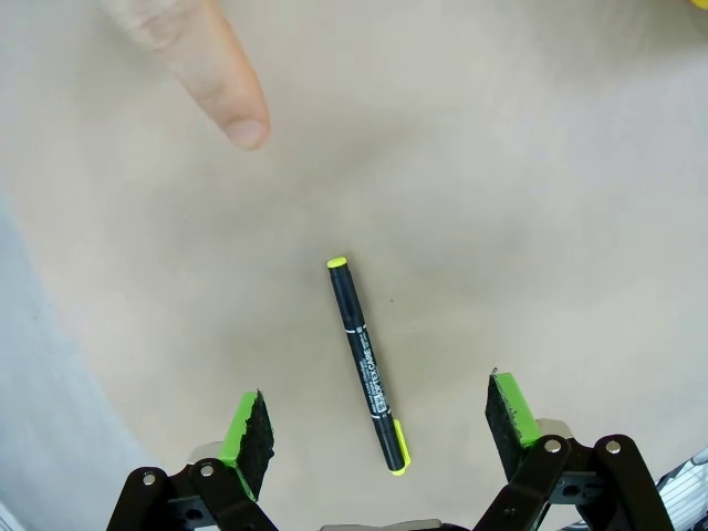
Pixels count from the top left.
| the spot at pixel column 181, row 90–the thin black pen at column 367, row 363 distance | 163mm |
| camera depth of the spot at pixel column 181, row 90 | 170mm |
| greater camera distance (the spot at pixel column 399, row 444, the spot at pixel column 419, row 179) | the spot at pixel column 399, row 444 |
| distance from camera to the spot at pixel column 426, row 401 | 207mm |
